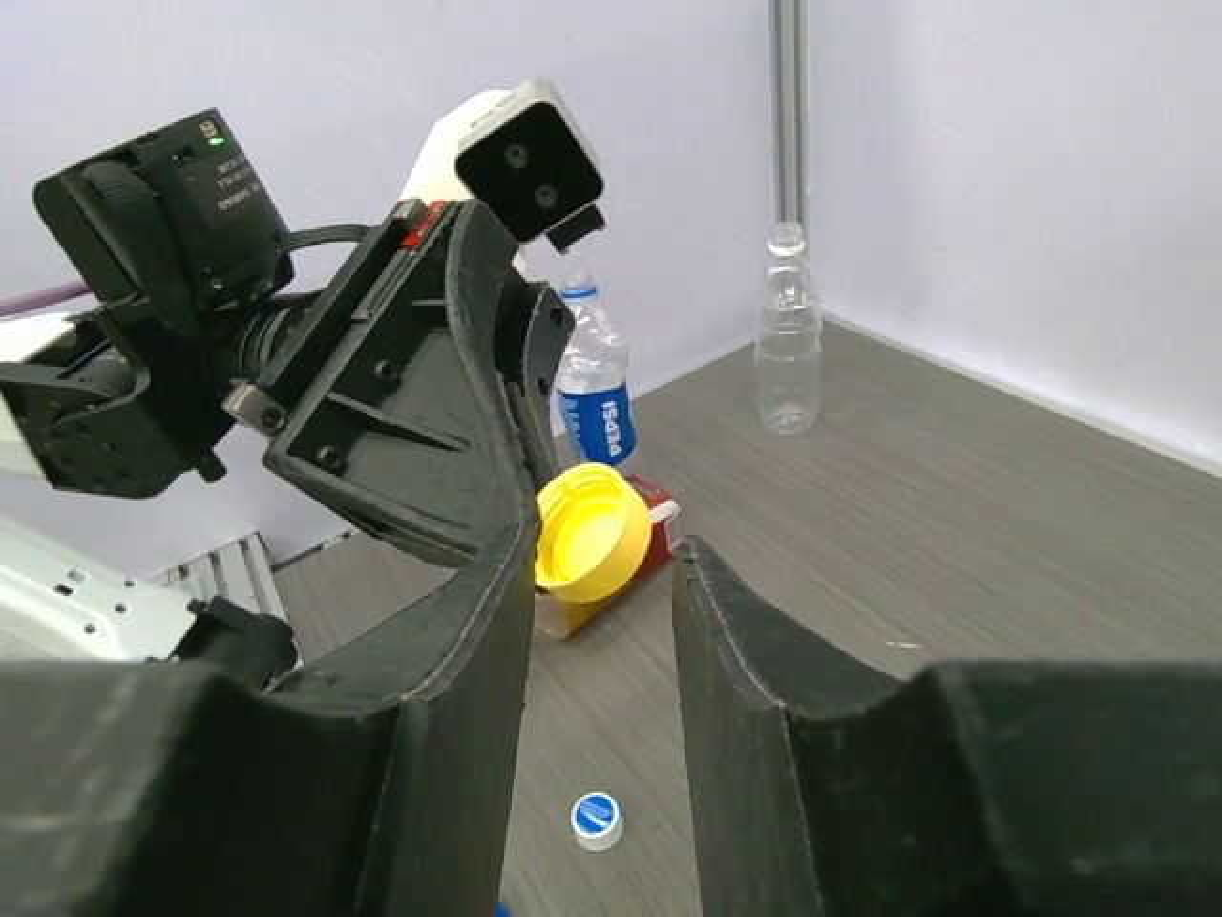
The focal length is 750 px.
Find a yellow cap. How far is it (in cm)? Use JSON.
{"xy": [596, 520], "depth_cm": 16.6}
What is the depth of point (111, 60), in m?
0.544
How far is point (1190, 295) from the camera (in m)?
0.615
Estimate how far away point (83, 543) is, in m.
0.683
